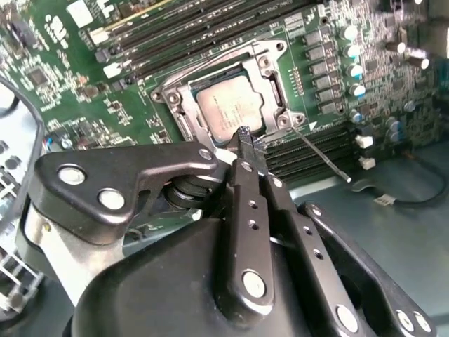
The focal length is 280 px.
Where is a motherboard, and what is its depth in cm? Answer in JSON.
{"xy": [117, 73], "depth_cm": 18.2}
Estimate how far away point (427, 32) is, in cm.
17.9
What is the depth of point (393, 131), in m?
0.215
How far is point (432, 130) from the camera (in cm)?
22.2
